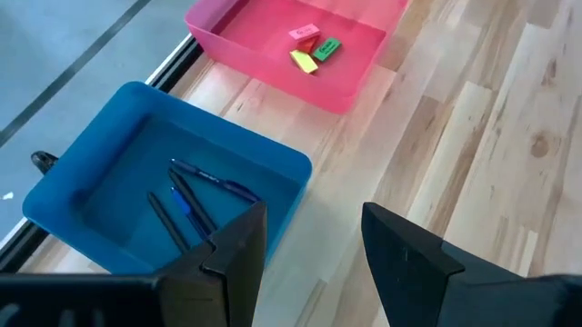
The axial distance from the jaws to the blue bin near (x=85, y=203) is 230 mm.
The axial distance from the jaws to the yellow eraser near (x=302, y=58) is 362 mm.
The axial distance from the jaws to the green eraser near (x=332, y=44) is 375 mm.
In the plane normal to the approach direction, the tool must move to align with the green eraser near (x=332, y=44) by 47 mm right and 77 mm up.
In the end effector frame, the vertical misalignment between the approach axis and the yellow eraser near (x=302, y=58) is 57 mm up.
The sideways correction needed to align the end effector with the blue bin near (x=85, y=203) is 270 mm left.
